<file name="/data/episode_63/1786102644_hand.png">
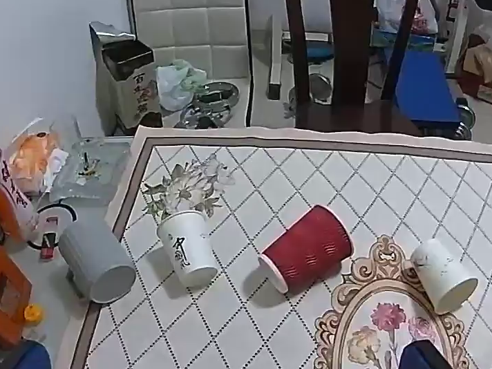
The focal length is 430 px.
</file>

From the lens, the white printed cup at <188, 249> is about 21.9 in away.
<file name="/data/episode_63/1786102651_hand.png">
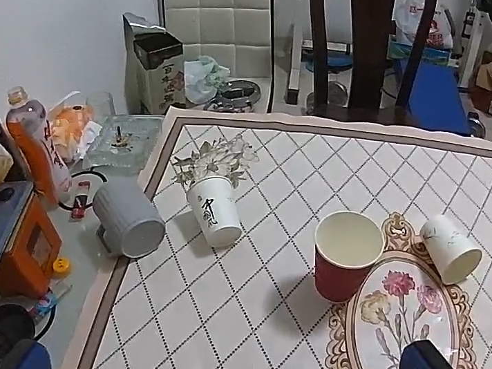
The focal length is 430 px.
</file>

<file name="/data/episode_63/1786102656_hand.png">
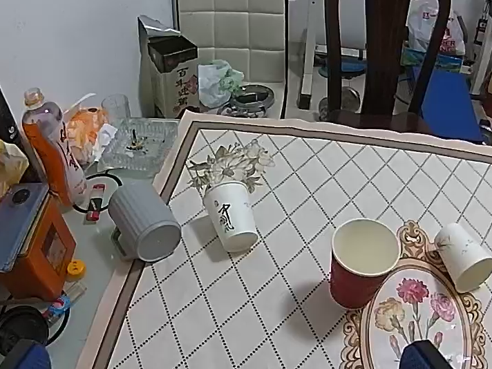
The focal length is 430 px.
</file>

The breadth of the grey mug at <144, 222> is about 3.3 in.
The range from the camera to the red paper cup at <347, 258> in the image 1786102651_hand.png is 19.1 in.
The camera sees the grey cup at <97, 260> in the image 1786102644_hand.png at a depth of 21.0 in.
